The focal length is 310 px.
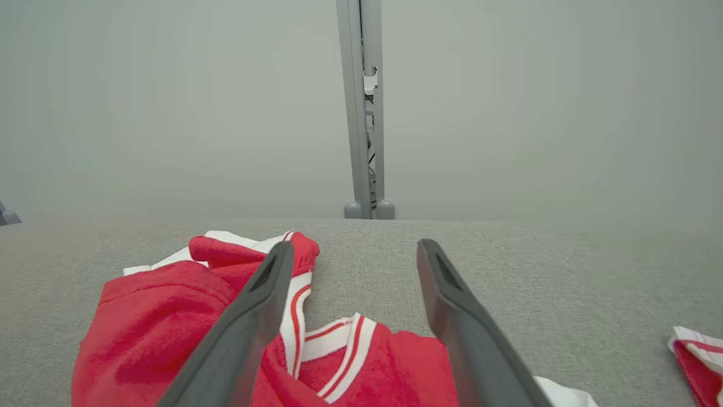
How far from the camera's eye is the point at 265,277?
0.09m

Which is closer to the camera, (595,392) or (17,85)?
(595,392)

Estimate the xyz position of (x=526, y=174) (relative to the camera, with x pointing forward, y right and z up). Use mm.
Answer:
(616, 323, 57)

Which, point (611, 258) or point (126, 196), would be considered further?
point (126, 196)

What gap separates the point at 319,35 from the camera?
0.53 m

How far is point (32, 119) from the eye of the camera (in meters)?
0.64

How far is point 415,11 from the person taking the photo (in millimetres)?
508

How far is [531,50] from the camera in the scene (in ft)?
1.69

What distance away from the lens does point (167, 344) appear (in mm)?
157

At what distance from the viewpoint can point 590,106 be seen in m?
0.55

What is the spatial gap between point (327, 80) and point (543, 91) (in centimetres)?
37.4

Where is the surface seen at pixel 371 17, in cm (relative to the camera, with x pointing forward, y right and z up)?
(51.9, 1.5, 30.4)

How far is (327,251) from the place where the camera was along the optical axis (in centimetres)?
31.7

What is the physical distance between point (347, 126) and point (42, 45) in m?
0.61

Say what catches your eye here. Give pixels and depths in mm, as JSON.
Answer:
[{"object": "garment", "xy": [159, 334], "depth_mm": 158}]

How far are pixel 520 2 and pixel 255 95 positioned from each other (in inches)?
18.29

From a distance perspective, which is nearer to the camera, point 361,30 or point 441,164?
point 361,30

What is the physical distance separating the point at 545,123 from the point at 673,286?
38.4 cm
